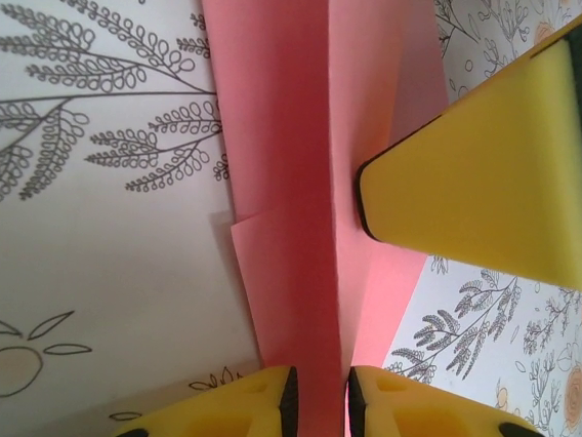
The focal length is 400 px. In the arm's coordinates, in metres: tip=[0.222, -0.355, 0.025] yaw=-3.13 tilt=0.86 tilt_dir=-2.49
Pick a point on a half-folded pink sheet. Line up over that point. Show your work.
Half-folded pink sheet: at (282, 144)
Where the gripper would land: (323, 382)
Offset right in the image ≈ -0.013 m
Offset up in the image ≈ 0.053 m
Image right, in the arm's axes = (cos(yaw), sin(yaw)) = (cos(-3.13), sin(-3.13)) = (-1.000, -0.012)
Image up, in the arm's axes = (-sin(yaw), cos(yaw)) = (0.012, -1.000)
Move = offset right * image right + offset up * image up = -0.013 * (-1.000, -0.012) + 0.053 * (0.012, -1.000) = (0.014, -0.053) m
Goal = tip + move = (0.222, -0.355) + (0.014, -0.053) = (0.236, -0.408) m
Length of the move = sqrt(0.014^2 + (-0.053)^2) = 0.055 m
Already lined up (within 0.02 m)? 0.055 >= 0.02, so no
